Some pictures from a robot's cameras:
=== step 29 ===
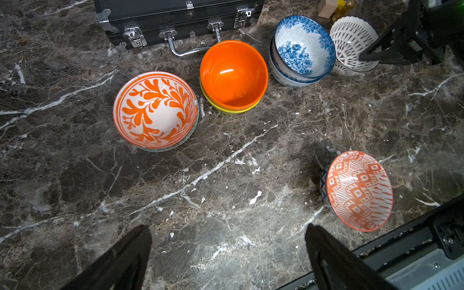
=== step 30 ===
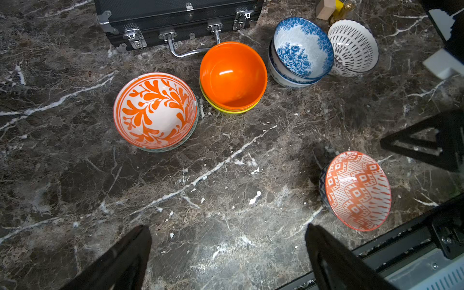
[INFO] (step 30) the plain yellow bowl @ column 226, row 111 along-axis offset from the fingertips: 0.192 m
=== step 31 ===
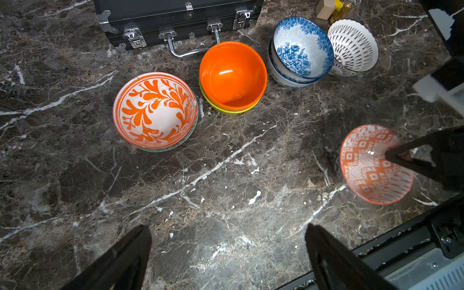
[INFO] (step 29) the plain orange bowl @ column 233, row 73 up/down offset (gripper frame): up: 0.057 m
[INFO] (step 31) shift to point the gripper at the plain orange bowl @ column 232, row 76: right: 0.009 m / up: 0.052 m
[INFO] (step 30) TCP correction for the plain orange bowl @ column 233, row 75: right: 0.011 m / up: 0.053 m
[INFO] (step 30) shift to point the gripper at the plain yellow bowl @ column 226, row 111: left: 0.003 m / up: 0.008 m
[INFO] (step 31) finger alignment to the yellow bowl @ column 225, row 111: left: 0.004 m / up: 0.009 m
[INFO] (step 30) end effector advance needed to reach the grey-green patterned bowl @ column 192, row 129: 0.160 m
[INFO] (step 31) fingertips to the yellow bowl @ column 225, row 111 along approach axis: 0.192 m
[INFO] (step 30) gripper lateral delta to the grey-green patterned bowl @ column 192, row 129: left: 0.052 m
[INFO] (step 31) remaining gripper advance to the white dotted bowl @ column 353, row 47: 0.333 m
